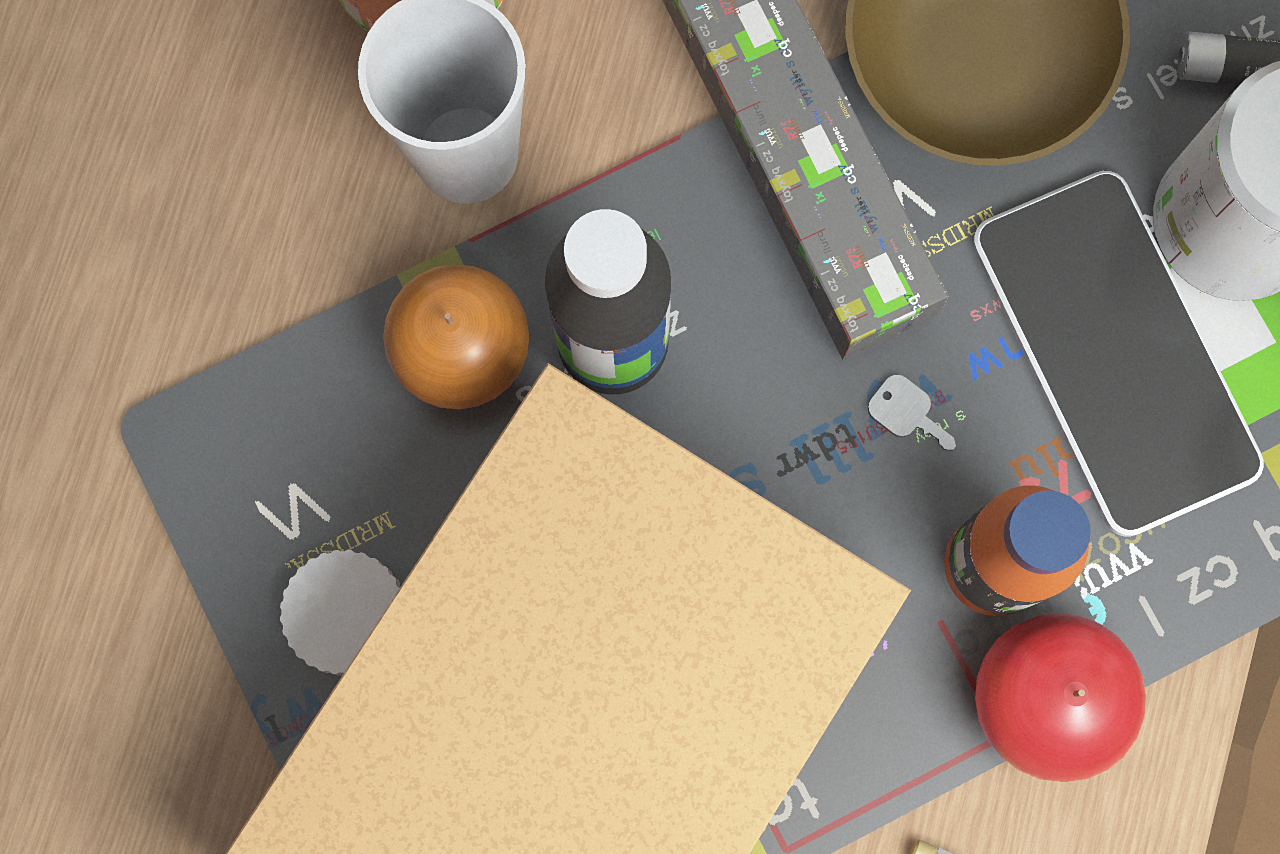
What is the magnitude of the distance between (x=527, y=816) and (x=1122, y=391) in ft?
1.04

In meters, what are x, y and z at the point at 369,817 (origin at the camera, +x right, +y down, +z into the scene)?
(-0.102, 0.147, 0.758)

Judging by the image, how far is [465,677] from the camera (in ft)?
2.52

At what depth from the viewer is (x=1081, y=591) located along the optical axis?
86.0cm

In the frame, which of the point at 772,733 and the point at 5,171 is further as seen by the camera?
the point at 5,171

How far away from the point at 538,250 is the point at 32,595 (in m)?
0.27

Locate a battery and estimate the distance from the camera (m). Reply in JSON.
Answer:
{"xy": [1224, 57], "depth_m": 0.879}

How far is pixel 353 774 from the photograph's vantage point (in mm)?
760

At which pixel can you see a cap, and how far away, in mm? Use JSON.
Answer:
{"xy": [335, 607], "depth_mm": 845}

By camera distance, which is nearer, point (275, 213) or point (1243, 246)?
point (1243, 246)

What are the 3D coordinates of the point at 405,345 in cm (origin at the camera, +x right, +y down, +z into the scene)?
(-9.7, -3.4, 82.9)

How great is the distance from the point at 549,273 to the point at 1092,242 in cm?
25.7

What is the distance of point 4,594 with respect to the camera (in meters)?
0.86

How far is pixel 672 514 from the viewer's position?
0.78 metres

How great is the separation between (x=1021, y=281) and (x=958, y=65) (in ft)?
0.34

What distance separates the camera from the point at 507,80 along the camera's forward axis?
2.750 feet

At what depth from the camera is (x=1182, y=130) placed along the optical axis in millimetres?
895

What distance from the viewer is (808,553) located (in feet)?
2.54

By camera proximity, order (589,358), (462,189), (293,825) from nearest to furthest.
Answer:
(293,825), (589,358), (462,189)
